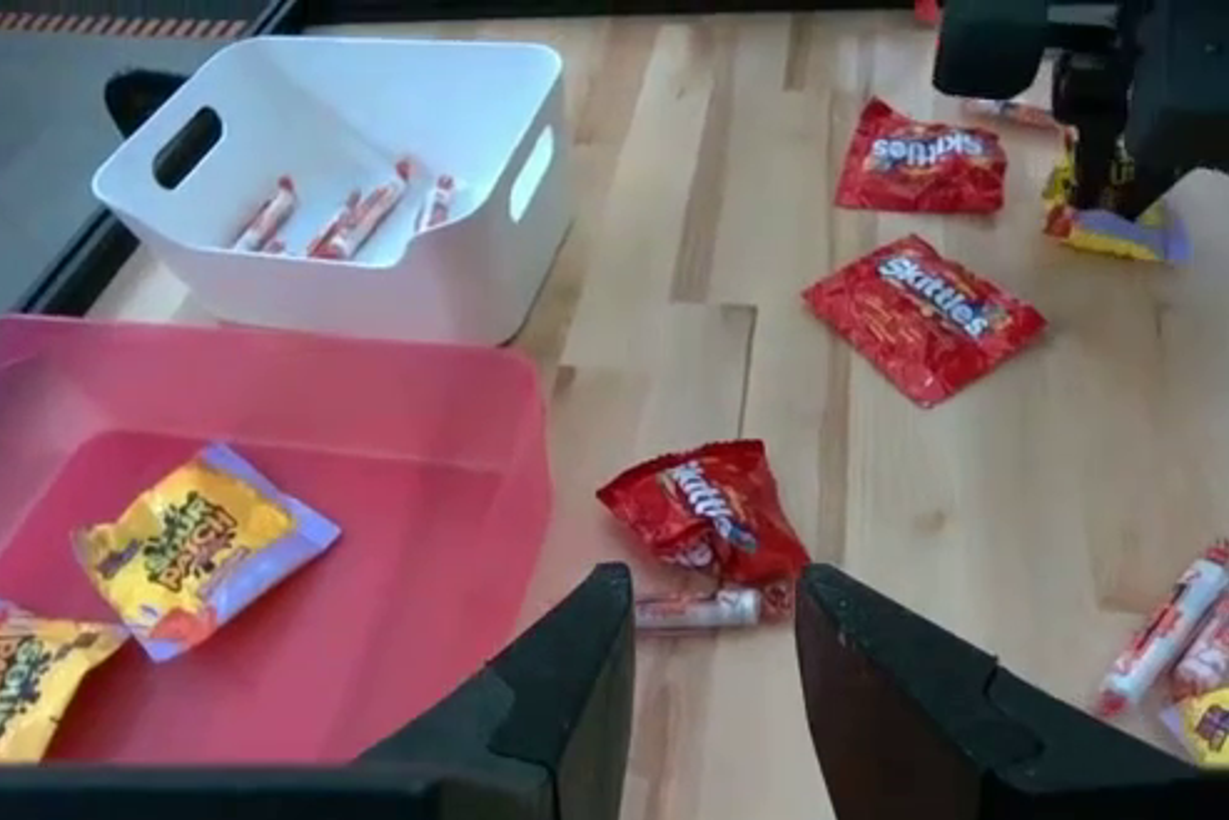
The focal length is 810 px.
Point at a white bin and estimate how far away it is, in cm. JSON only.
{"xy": [327, 103], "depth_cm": 44.6}
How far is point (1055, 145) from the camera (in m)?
0.429
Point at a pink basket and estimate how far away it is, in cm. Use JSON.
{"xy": [56, 410], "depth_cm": 36.6}
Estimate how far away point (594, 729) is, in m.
0.072
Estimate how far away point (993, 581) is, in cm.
29.2
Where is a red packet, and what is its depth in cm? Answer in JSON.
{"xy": [931, 322], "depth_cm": 36.0}
